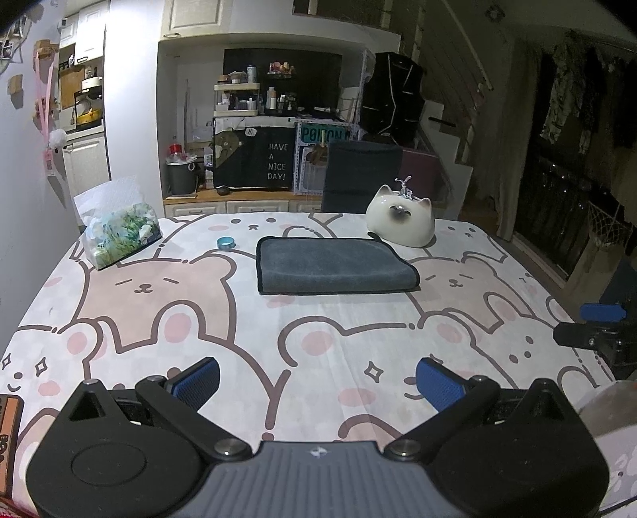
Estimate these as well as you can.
Along the viewing direction, how far away is the ceramic cat located at x=400, y=221? [cm] Just the number.
Answer:
66.6
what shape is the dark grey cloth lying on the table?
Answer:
roughly rectangular
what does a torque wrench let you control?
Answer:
how tight a bolt gets
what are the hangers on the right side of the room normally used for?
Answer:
they're used for hanging up clothes.
From the viewpoint of this shot, is the desk located at x=278, y=330 under 30 centimeters away? True or false?
Answer:
false
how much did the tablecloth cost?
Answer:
can't tell from the photo
